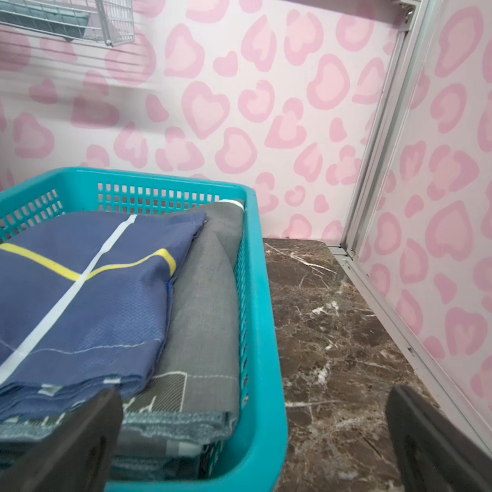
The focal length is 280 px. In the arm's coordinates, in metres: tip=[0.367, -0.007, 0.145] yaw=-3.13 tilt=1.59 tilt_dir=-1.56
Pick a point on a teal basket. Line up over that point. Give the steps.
Teal basket: pixel (266, 340)
Where the gripper would land: (246, 452)
Error right in the image ≈ 0.011 m
Error up in the image ≈ 0.057 m
Image right, in the arm's axes = (cos(yaw), sin(yaw)) = (cos(-3.13), sin(-3.13)) = (-1.000, -0.012)
Image up, in the arm's axes = (-sin(yaw), cos(yaw)) = (0.012, -1.000)
Move = error right × image right + error up × image up = 0.011 × (-1.000, -0.012) + 0.057 × (0.012, -1.000) = (-0.010, -0.057) m
Target = tip + move = (0.367, -0.007) + (-0.010, -0.057) = (0.357, -0.064) m
Length of the move = √((-0.010)² + (-0.057)²) = 0.058 m
Lined up before the move (within 0.02 m)? 0.058 ≥ 0.02, so no
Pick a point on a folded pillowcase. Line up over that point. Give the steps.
Folded pillowcase: pixel (52, 306)
Where the gripper would land: (246, 452)
Error right in the image ≈ -0.135 m
Error up in the image ≈ 0.091 m
Image right, in the arm's axes = (cos(yaw), sin(yaw)) = (cos(-3.13), sin(-3.13)) = (-1.000, -0.012)
Image up, in the arm's axes = (-sin(yaw), cos(yaw)) = (0.012, -1.000)
Move = error right × image right + error up × image up = -0.135 × (-1.000, -0.012) + 0.091 × (0.012, -1.000) = (0.136, -0.089) m
Target = tip + move = (0.367, -0.007) + (0.136, -0.089) = (0.503, -0.096) m
Length of the move = √(0.136² + (-0.089)²) = 0.163 m
Lined up before the move (within 0.02 m)? 0.163 ≥ 0.02, so no
